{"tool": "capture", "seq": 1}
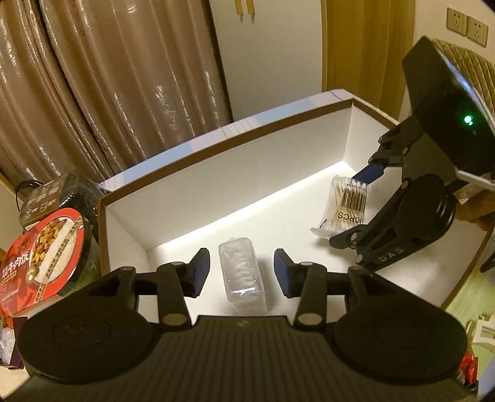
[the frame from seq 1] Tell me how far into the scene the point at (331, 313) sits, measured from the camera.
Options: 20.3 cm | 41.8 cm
20.3 cm
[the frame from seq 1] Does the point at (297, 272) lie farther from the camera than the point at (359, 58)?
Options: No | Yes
No
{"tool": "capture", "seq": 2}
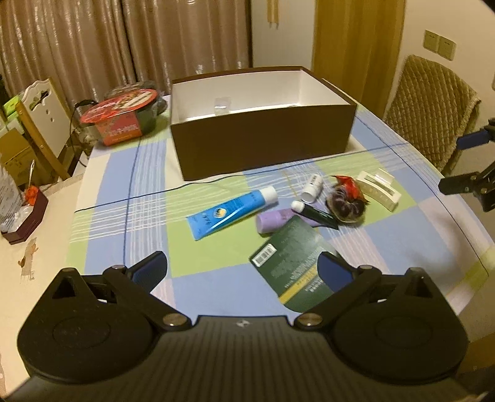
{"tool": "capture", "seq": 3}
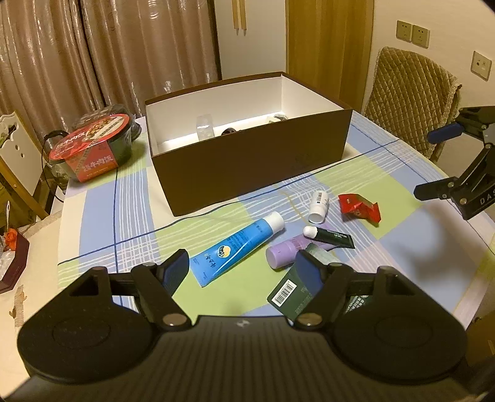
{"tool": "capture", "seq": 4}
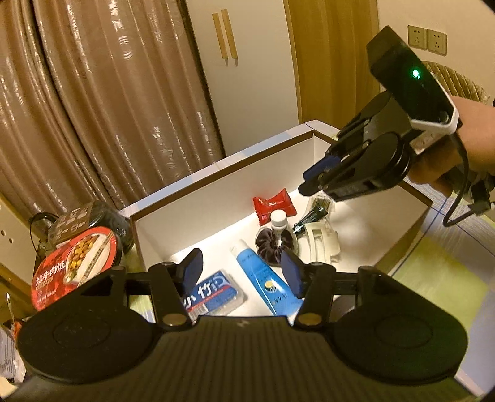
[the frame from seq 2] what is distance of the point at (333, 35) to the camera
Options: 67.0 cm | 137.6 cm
67.0 cm
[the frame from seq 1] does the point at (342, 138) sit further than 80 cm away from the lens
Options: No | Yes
No
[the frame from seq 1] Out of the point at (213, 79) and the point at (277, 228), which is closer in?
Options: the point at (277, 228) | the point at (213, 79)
the point at (277, 228)
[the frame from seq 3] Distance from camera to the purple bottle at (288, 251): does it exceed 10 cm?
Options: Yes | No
Yes
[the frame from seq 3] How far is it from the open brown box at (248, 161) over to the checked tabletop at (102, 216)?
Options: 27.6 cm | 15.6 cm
27.6 cm
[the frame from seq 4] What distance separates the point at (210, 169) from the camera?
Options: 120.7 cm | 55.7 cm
55.7 cm
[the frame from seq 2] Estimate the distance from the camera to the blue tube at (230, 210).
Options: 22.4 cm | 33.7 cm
33.7 cm
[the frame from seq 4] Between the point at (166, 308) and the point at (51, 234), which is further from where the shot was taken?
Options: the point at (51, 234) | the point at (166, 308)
the point at (51, 234)
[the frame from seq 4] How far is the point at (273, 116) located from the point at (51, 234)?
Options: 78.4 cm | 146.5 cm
78.4 cm
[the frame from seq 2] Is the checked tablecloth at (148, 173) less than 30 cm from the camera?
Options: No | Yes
No
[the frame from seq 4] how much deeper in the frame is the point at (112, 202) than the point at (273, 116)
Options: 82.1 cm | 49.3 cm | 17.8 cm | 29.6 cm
49.3 cm
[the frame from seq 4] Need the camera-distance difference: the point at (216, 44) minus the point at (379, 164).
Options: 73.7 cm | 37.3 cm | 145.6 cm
73.7 cm
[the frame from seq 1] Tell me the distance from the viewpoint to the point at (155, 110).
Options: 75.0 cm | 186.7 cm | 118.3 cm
118.3 cm
